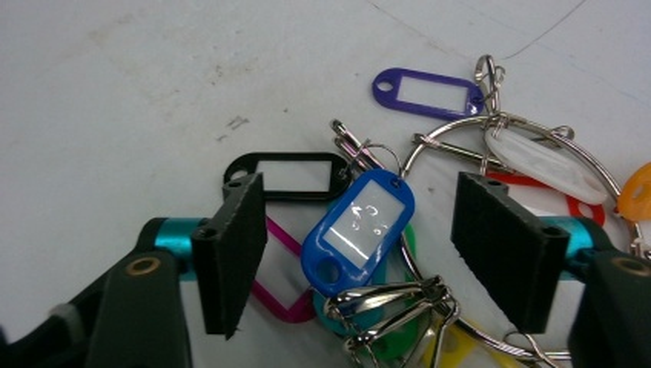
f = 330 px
Please tell me the depth of pixel (510, 108) as seen from the camera.
Estimated at 6 inches.
Please tell me the depth of the black tag seen at (287, 175) as seen from the camera.
Estimated at 5 inches.
Please tell me the depth of the white tag seen at (542, 164) as seen from the camera.
Estimated at 5 inches.
Please tell me the depth of the blue tag seen at (356, 230) as seen from the camera.
Estimated at 4 inches.
Please tell me the depth of pixel (214, 226) as seen from the camera.
Estimated at 3 inches.
Please tell me the depth of the purple tag seen at (426, 92) as seen from the camera.
Estimated at 6 inches.
